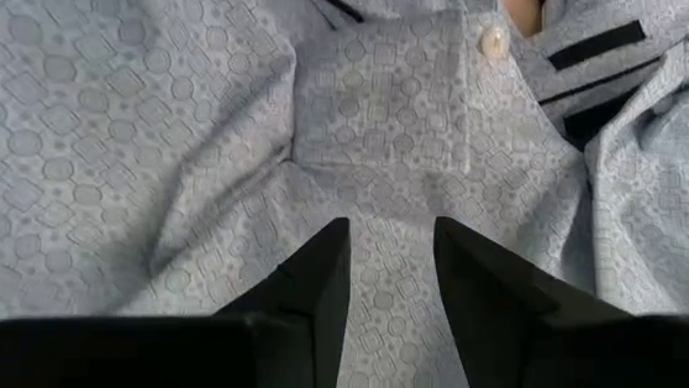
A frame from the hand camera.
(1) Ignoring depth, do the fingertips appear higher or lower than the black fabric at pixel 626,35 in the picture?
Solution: Lower.
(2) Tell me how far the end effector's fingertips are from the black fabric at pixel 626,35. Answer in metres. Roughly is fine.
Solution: Approx. 0.18 m.
